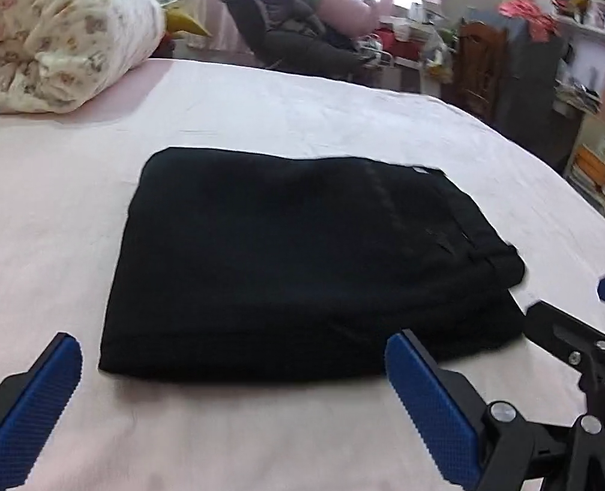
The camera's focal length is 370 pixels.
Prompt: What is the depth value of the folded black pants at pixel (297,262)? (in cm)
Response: around 24.3 cm

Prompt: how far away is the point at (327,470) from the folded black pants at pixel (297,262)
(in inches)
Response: around 5.2 in

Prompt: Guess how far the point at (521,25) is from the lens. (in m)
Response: around 1.393 m

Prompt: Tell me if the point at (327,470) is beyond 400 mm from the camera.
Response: no

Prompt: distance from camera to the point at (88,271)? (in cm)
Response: around 24.2 cm

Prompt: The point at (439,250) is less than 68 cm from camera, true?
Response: yes

